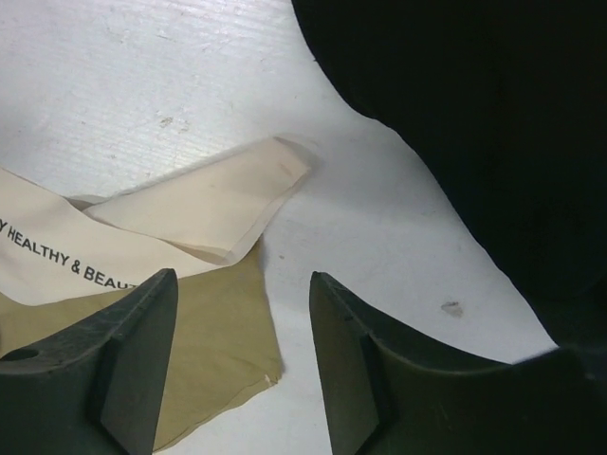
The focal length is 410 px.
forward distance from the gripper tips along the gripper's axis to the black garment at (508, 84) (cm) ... 5.2
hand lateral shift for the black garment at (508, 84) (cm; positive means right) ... 9.7
